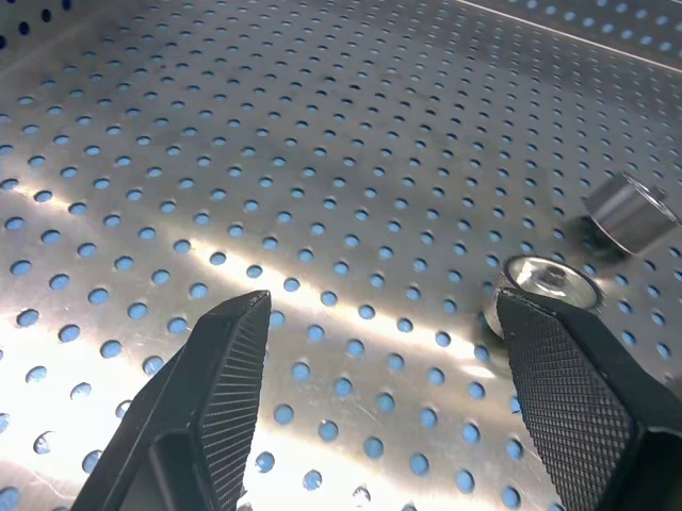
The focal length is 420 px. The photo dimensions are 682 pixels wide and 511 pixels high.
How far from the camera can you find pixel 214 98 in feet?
0.778

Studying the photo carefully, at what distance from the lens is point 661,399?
60 mm

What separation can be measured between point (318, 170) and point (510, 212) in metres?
0.103

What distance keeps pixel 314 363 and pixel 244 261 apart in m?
0.052

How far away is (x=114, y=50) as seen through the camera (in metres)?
0.245

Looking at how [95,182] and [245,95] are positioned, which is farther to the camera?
[245,95]

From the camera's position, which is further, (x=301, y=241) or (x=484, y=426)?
(x=301, y=241)

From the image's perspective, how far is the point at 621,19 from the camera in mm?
342

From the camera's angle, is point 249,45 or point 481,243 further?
point 249,45

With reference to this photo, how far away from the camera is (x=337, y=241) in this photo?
18.9cm

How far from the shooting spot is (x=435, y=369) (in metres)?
0.159

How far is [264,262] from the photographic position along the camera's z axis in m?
0.176

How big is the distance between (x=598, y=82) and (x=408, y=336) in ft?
0.943

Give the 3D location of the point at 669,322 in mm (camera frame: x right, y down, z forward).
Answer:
(159, 32, 195)

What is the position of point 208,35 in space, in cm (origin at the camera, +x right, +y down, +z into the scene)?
(-8.2, -14.3, 27.2)

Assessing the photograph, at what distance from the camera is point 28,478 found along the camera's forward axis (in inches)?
4.66

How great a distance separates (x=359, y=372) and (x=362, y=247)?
58 millimetres

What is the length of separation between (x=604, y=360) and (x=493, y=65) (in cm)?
30.2

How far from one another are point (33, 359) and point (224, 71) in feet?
0.614

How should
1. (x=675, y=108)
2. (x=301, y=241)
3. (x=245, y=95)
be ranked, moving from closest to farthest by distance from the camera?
(x=301, y=241), (x=245, y=95), (x=675, y=108)

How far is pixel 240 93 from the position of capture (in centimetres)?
24.2

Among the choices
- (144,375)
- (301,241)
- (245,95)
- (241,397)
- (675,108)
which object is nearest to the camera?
(241,397)

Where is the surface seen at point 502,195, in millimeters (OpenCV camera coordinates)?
(93, -32, 230)
